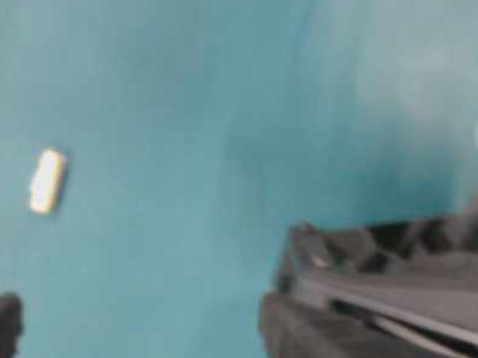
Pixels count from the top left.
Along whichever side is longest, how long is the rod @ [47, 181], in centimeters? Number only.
3

